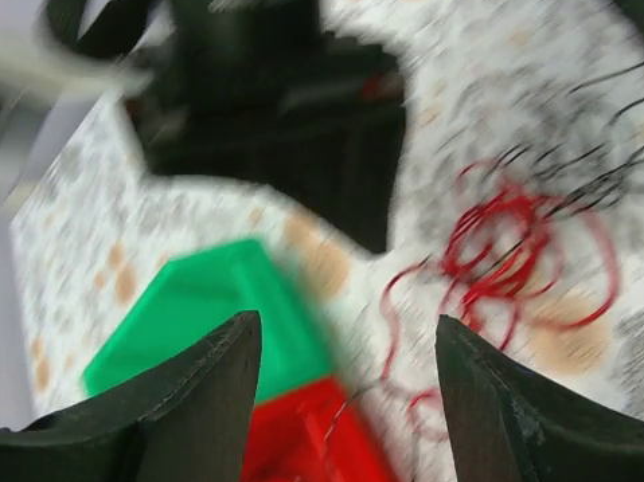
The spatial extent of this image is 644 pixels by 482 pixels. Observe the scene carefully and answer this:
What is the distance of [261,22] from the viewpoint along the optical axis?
16.8 cm

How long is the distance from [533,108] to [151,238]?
0.378 metres

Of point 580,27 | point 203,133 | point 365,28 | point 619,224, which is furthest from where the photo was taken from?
point 365,28

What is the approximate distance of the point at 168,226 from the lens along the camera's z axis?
0.513 meters

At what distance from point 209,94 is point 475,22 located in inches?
9.00

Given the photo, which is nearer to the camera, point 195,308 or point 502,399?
point 502,399

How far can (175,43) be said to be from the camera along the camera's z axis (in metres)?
0.179

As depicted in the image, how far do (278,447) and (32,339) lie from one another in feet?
1.496

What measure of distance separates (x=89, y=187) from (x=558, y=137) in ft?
1.741

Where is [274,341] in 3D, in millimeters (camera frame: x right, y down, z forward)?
(-30, 64, 337)

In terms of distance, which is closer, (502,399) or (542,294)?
(502,399)

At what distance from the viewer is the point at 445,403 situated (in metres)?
0.131

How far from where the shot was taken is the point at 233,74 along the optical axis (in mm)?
167

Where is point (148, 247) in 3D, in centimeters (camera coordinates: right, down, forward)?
(-17.1, 0.7, 53.1)

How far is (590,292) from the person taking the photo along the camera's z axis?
0.260 meters

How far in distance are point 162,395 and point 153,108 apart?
0.352ft

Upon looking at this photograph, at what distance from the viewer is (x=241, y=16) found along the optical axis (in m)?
0.166

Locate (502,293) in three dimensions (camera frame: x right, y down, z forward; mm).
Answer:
(101, 29, 289)

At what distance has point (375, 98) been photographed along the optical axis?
0.631ft

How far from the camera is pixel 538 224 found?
0.928ft

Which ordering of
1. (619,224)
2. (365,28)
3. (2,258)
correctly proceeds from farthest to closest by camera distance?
1. (2,258)
2. (365,28)
3. (619,224)

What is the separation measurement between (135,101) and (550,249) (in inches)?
8.49
